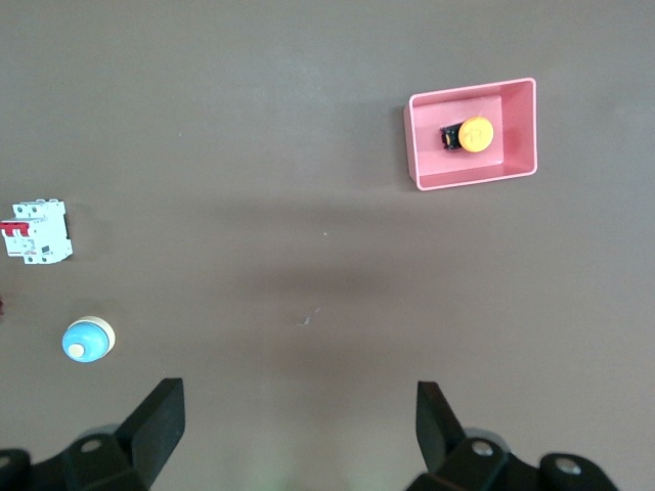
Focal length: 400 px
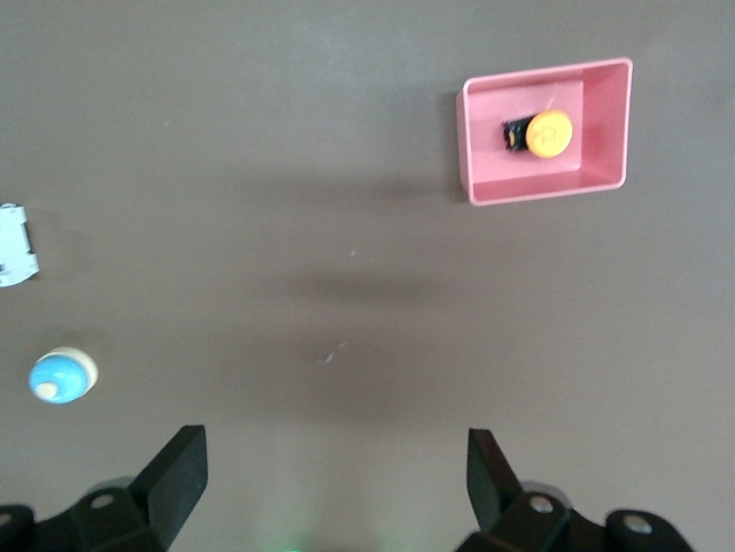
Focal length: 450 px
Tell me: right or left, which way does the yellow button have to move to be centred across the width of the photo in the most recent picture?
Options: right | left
left
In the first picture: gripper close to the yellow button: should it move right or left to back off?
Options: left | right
left
